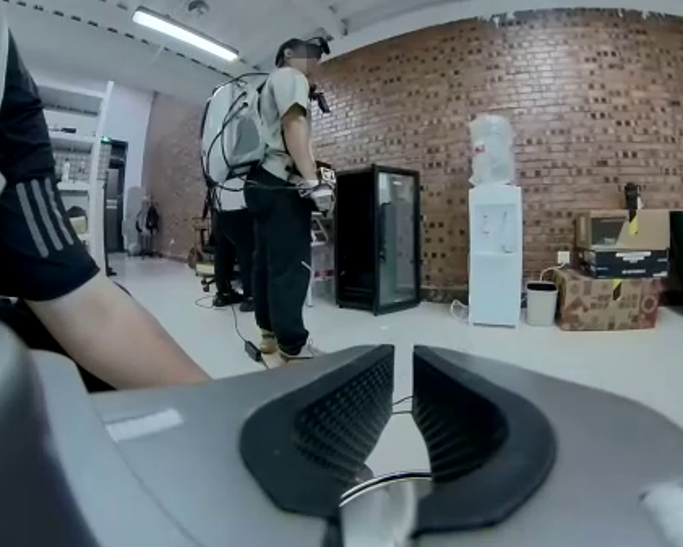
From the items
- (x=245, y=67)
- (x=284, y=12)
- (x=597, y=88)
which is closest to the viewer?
(x=597, y=88)

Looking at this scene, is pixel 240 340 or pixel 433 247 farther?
pixel 433 247

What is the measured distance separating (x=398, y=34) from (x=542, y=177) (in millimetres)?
1816

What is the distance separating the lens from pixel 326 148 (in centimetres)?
226.1

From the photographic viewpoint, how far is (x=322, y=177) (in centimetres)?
95.8

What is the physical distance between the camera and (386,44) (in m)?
1.638

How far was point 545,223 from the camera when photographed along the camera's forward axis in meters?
1.277

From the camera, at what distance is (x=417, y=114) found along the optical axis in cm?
165.3

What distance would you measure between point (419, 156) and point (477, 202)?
2.540ft

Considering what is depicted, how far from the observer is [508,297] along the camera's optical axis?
1.195 meters

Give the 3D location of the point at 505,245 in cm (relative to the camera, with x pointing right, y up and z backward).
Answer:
(90.0, 12.8, -115.3)

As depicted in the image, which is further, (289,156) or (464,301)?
(464,301)

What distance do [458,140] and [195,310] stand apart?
2.456m

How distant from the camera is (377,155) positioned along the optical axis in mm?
1949

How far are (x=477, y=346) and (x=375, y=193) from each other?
1.149m

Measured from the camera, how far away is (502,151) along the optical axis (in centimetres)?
110.1

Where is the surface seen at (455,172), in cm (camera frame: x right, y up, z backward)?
(83.6, 74.9, -158.9)

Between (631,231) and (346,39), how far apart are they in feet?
9.522

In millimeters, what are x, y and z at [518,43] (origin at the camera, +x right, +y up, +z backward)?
(1262, 1740, -1018)

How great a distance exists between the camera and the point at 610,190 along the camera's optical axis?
942 millimetres

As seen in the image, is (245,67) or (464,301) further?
(245,67)

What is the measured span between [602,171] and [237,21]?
3.671 metres

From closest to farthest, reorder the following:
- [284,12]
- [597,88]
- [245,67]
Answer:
[597,88] < [284,12] < [245,67]
